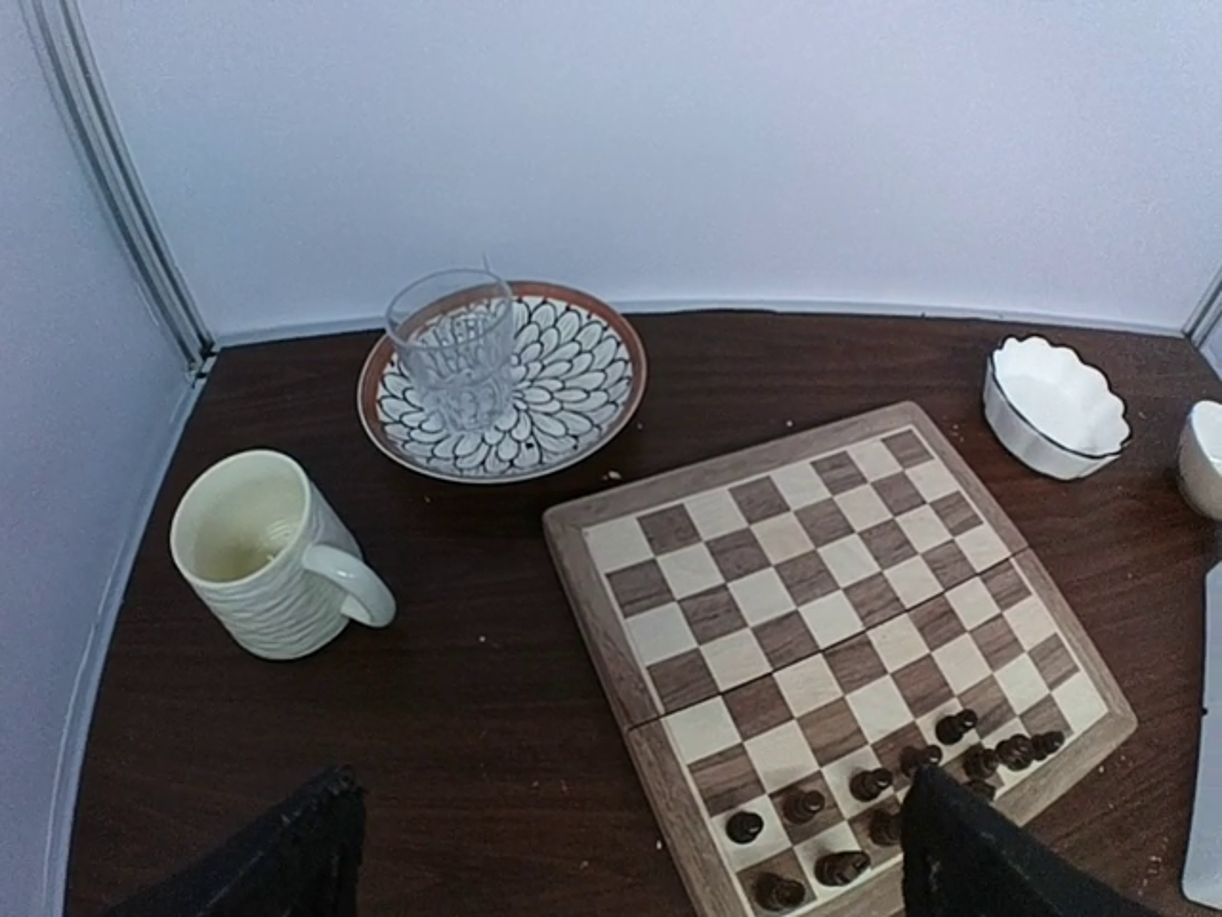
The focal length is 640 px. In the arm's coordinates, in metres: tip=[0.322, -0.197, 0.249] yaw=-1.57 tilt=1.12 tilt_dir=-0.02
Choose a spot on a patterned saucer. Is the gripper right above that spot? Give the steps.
Patterned saucer: at (579, 358)
Going straight down, the gripper lands at: (612, 888)
Error right in the picture ~ -0.035 m
Error up in the picture ~ 0.362 m
Picture right, in the arm's axes = (cos(yaw), sin(yaw)) = (cos(-1.57), sin(-1.57)) = (0.001, -1.000)
Picture up, in the arm's axes = (-sin(yaw), cos(yaw)) = (1.000, 0.001)
Move = error right * picture right + error up * picture up = -0.035 * (0.001, -1.000) + 0.362 * (1.000, 0.001) = (0.362, 0.035) m
New position = tip + move = (0.322, -0.197) + (0.362, 0.035) = (0.684, -0.162) m
Length of the move = sqrt(0.362**2 + 0.035**2) = 0.364 m
Lined up (within 0.02 m)? 0.364 >= 0.02, so no
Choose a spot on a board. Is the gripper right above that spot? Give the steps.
Board: at (812, 593)
Going straight down, the gripper lands at: (612, 888)
Error right in the picture ~ 0.110 m
Error up in the picture ~ 0.158 m
Picture right, in the arm's axes = (cos(yaw), sin(yaw)) = (cos(-1.57), sin(-1.57)) = (0.001, -1.000)
Picture up, in the arm's axes = (-sin(yaw), cos(yaw)) = (1.000, 0.001)
Move = error right * picture right + error up * picture up = 0.110 * (0.001, -1.000) + 0.158 * (1.000, 0.001) = (0.158, -0.110) m
New position = tip + move = (0.322, -0.197) + (0.158, -0.110) = (0.480, -0.307) m
Length of the move = sqrt(0.158**2 + (-0.110)**2) = 0.193 m
Lined up (within 0.02 m)? 0.193 >= 0.02, so no
